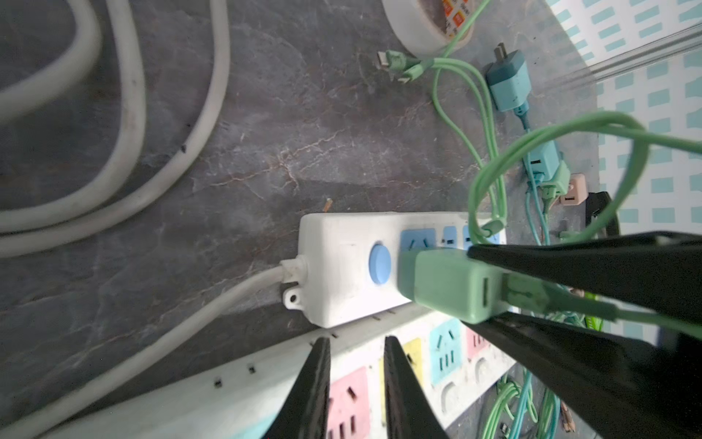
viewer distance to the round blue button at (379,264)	13.0 centimeters.
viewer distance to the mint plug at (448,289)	11.4 centimeters.
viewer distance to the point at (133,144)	8.5 centimeters.
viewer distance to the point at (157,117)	10.2 centimeters.
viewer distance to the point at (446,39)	18.3 centimeters.
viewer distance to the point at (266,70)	12.9 centimeters.
